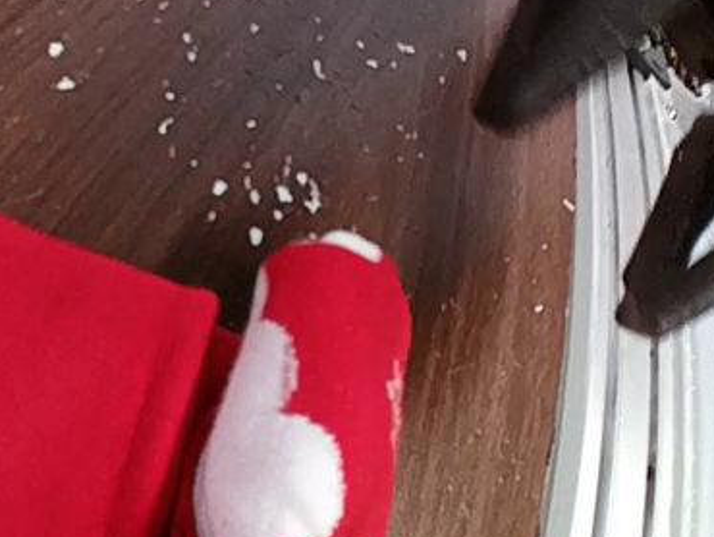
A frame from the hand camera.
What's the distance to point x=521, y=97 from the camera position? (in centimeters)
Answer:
~9.9 cm.
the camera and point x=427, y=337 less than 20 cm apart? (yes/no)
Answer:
Yes.
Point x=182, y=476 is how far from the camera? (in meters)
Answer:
~0.099 m.
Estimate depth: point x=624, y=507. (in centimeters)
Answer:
~18.8 cm.
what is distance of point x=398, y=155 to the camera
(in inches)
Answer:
~7.2 in.
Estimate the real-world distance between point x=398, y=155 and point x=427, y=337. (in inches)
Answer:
~2.1 in.
